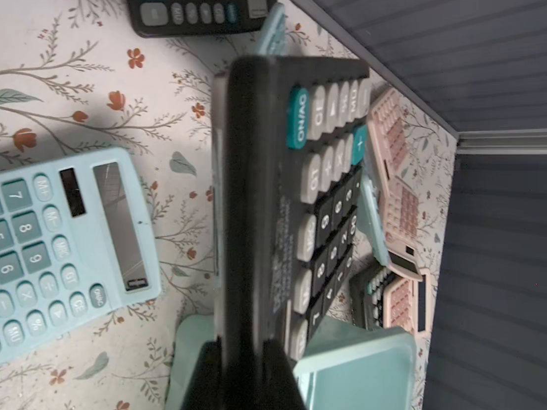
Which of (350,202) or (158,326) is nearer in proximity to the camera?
(350,202)

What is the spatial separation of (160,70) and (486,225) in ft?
2.516

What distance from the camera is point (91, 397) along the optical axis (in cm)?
28.1

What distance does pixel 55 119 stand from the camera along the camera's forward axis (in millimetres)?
233

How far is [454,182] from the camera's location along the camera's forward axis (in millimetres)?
845

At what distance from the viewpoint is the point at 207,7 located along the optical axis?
0.286m

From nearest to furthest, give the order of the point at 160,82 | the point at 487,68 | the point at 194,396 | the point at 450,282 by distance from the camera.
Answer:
the point at 194,396 → the point at 160,82 → the point at 487,68 → the point at 450,282

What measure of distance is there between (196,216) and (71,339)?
14.1cm

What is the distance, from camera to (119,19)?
256mm

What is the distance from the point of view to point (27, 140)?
0.222m

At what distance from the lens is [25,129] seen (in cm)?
22.1

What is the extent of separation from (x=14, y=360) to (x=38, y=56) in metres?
0.210

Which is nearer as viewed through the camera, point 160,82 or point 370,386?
point 160,82

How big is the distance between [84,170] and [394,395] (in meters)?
0.367

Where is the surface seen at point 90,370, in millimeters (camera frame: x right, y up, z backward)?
(-153, -128, -278)

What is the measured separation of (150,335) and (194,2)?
0.947ft

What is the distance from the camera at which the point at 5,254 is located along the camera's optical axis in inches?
8.24

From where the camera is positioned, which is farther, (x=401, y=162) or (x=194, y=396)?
(x=401, y=162)

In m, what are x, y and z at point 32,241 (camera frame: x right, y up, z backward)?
(-0.167, -0.024, -0.218)

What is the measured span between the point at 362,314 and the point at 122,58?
1.455 feet

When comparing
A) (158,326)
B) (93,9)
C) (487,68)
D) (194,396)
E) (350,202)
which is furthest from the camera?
(487,68)

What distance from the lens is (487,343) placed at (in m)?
0.763

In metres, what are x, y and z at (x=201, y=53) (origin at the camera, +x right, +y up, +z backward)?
(-0.071, 0.141, -0.313)
